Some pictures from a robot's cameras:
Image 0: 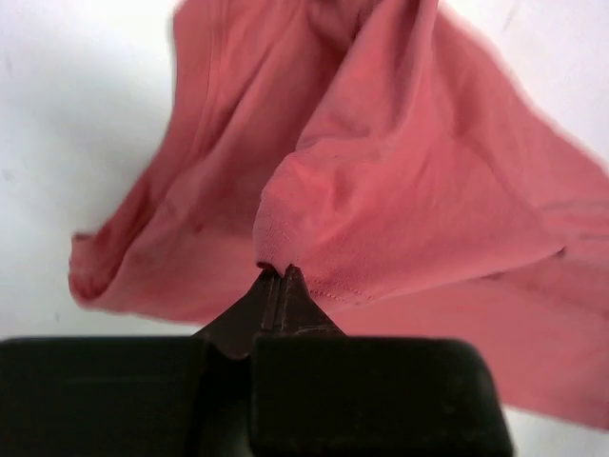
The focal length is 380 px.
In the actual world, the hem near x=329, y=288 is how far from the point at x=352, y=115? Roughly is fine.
Roughly 0.10 m
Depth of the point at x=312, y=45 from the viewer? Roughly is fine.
Roughly 0.22 m
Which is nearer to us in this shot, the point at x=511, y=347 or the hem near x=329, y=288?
The hem near x=329, y=288
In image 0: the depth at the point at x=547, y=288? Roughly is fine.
Roughly 0.33 m
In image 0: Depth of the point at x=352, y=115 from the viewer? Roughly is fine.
Roughly 0.22 m
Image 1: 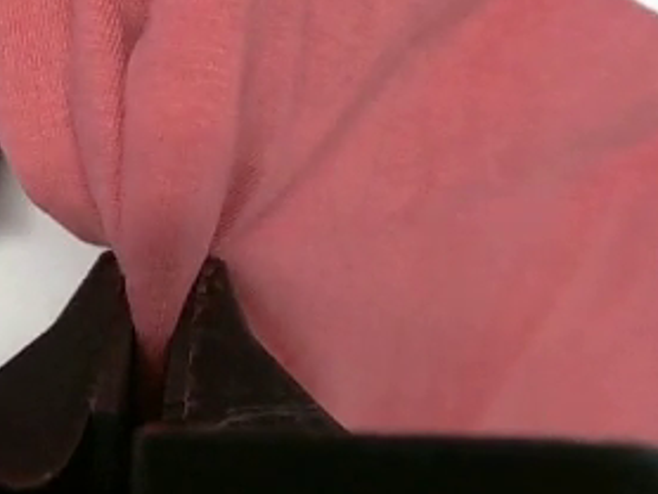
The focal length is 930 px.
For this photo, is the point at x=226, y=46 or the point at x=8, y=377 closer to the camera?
The point at x=8, y=377
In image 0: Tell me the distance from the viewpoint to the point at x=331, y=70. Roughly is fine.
Roughly 0.23 m
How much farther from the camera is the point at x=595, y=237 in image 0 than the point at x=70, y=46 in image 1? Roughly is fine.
0.16 m
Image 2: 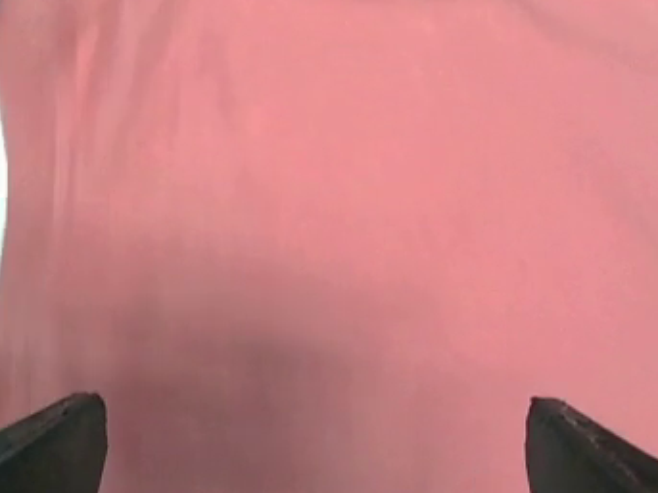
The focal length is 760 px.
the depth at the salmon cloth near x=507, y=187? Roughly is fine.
Roughly 0.29 m
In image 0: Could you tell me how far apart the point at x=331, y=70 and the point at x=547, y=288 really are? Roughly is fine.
Roughly 0.27 m
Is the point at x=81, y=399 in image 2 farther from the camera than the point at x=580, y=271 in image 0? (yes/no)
No
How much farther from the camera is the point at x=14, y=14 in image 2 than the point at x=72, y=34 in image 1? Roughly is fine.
0.13 m
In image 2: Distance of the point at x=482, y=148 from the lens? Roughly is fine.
Roughly 0.29 m
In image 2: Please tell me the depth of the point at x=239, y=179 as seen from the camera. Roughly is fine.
Roughly 0.28 m
